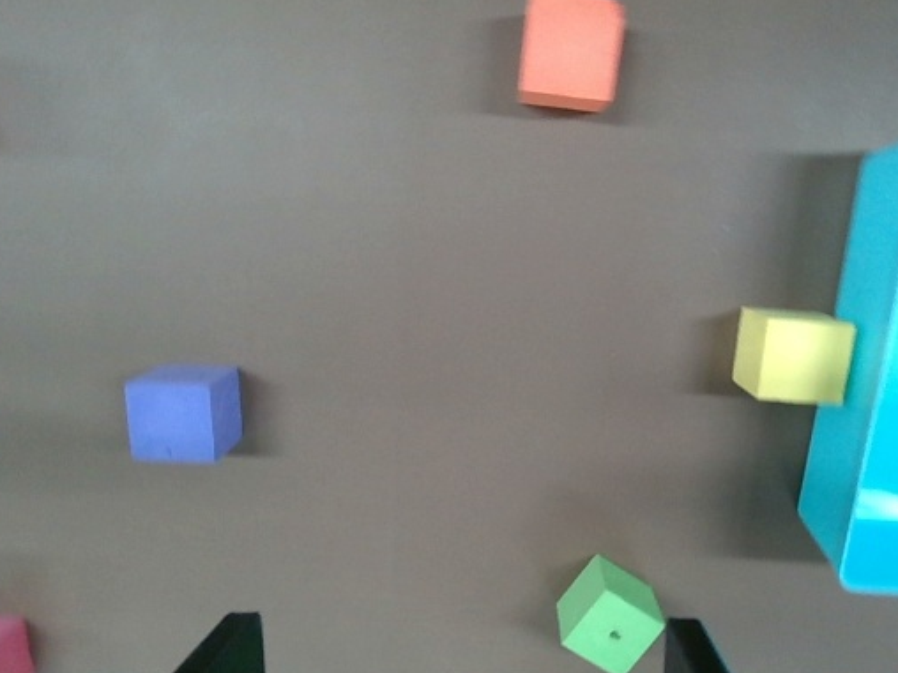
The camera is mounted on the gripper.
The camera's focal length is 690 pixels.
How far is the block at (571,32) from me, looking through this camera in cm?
43.7 cm
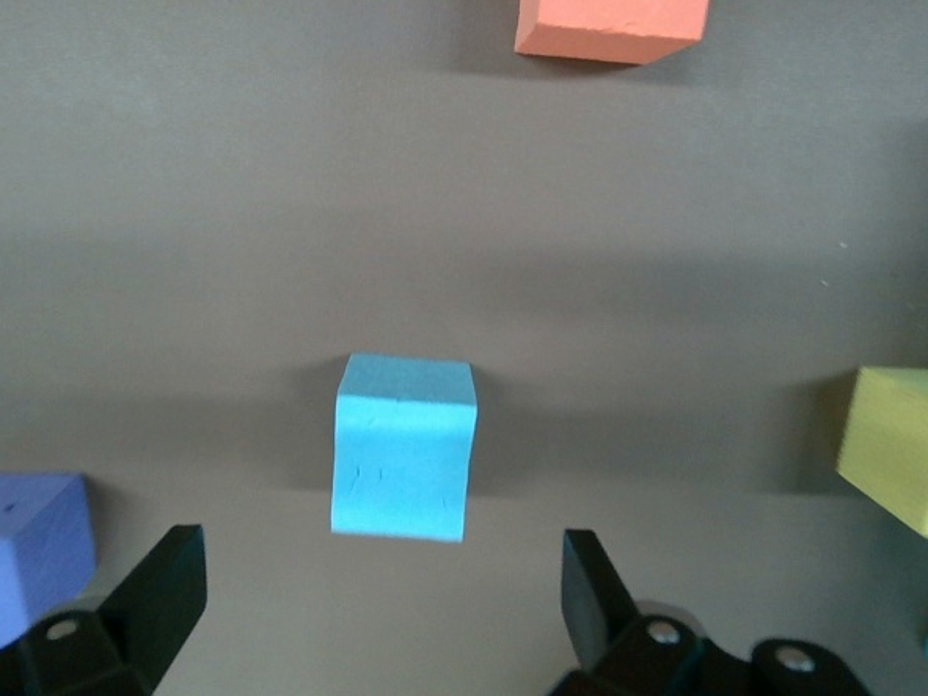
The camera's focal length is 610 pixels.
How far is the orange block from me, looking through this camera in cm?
21.1 cm
